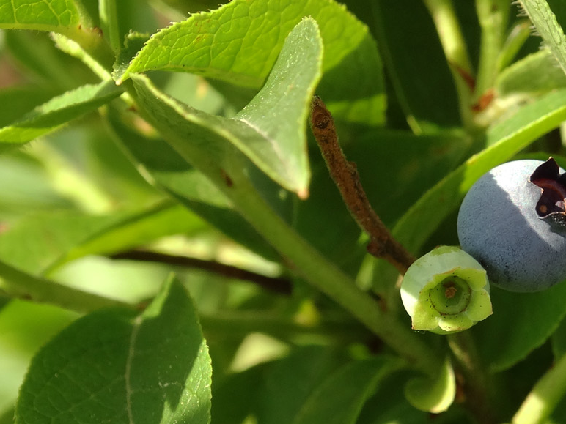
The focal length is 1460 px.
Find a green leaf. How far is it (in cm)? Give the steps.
Location: (262, 42)
Edge pixels: (155, 34), (379, 60)
Span in pixels = √((379 − 155)² + (60 − 34)²) = 226 px
True span ≈ 1.5 cm
Distance from the camera = focal length × true span / span in pixels = 1460 × 1.5 / 226 = 9.7 cm
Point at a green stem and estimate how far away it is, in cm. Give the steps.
Location: (288, 236)
Edge pixels: (128, 92), (433, 375)
Span in pixels = √((433 − 128)² + (375 − 92)²) = 416 px
True span ≈ 3.1 cm
Distance from the camera = focal length × true span / span in pixels = 1460 × 3.1 / 416 = 10.9 cm
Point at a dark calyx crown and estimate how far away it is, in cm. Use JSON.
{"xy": [560, 196], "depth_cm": 9.8}
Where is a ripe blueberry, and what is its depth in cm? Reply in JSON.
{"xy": [526, 224], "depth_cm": 9.6}
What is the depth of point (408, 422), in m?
0.120
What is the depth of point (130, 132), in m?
0.128
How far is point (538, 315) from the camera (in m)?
0.110
